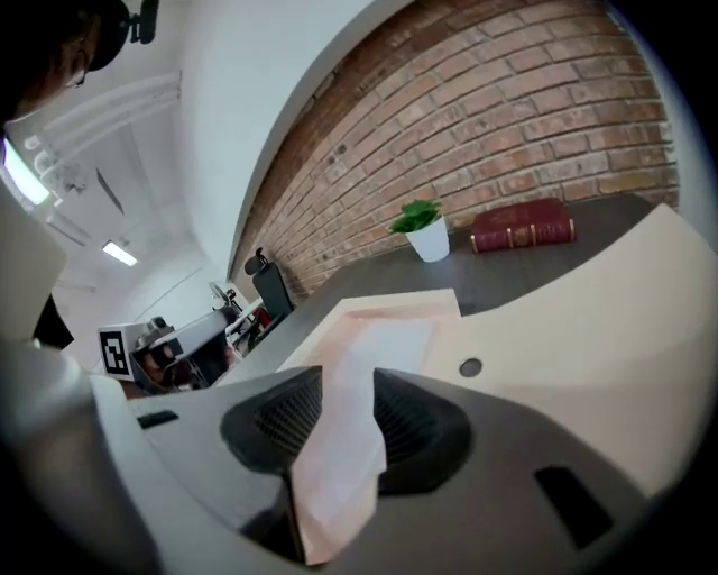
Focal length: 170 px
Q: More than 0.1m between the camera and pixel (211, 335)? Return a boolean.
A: True
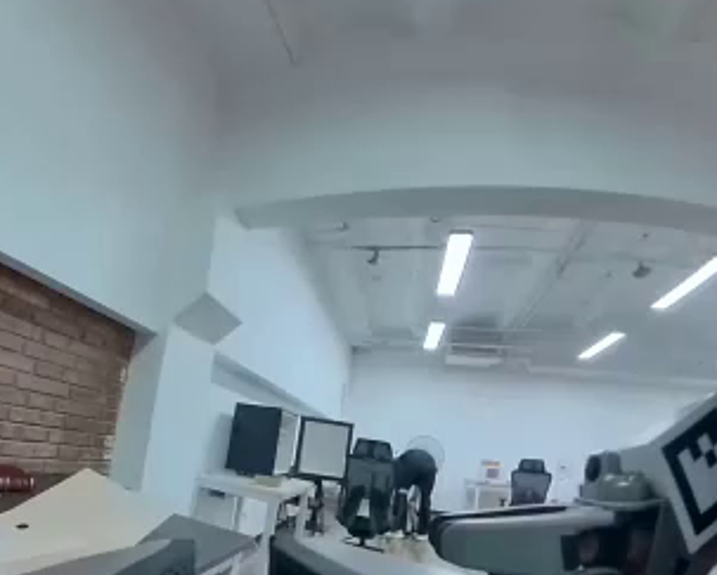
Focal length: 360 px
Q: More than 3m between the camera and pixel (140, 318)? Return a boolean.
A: False
